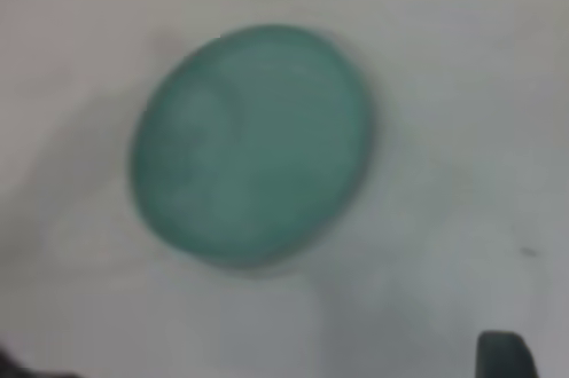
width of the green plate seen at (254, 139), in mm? 195 mm or so.
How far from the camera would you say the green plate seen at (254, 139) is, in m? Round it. It's roughly 0.54 m from the lens.
